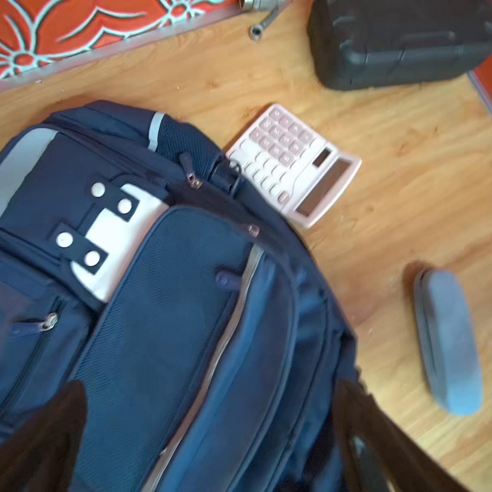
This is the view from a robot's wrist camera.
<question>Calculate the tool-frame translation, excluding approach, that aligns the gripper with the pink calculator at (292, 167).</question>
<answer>4.6 inches to the right, 0.0 inches up</answer>
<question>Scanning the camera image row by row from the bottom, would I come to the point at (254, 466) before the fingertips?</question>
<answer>Yes</answer>
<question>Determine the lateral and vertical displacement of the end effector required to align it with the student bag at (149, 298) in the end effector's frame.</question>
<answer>2.2 inches to the left, 3.5 inches down</answer>
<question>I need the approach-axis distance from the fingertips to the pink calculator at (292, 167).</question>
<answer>Roughly 11.9 inches</answer>
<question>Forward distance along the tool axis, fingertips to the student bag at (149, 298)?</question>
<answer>Roughly 6.4 inches</answer>
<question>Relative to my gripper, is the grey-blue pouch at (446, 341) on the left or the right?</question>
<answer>Right</answer>
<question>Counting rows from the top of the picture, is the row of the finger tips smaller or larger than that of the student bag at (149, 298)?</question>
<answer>Larger</answer>
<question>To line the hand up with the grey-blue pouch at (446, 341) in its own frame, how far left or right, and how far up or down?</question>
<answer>11.5 inches to the right, 6.6 inches down</answer>
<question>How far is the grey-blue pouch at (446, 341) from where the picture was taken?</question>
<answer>Roughly 13.1 inches</answer>
